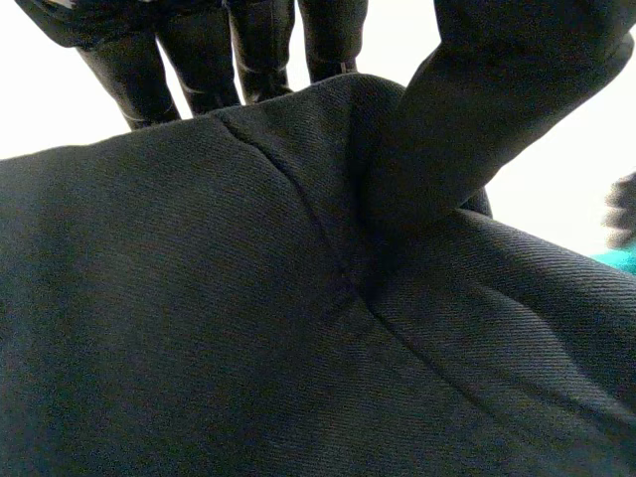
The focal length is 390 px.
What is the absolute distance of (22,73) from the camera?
21.23 inches

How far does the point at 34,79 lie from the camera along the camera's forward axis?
545 mm

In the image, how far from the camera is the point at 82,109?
56.9 cm

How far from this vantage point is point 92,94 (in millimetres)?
583

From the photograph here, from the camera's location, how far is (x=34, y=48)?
554mm

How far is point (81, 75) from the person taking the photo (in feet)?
1.907

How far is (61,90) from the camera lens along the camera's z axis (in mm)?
560
